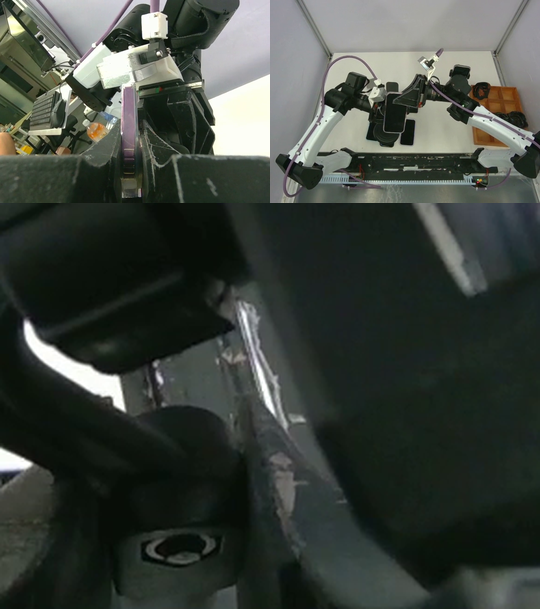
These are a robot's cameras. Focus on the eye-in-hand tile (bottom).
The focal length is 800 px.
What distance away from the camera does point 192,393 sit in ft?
1.539

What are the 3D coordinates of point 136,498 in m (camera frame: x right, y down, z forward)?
(-0.019, 0.013, 0.113)

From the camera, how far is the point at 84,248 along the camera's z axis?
0.244 ft

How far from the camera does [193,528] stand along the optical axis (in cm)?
11.6

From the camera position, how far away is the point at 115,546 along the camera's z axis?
0.116 meters

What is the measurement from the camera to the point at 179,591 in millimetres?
128

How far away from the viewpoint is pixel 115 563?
0.119 metres

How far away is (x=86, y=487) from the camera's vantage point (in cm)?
10.3

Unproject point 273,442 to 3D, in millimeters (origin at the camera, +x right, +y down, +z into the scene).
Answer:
(0, 5, 117)

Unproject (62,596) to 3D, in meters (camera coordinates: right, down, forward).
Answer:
(-0.021, 0.019, 0.080)

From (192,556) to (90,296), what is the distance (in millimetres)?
55

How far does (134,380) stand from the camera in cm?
46.3

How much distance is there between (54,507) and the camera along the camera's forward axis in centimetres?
9.3
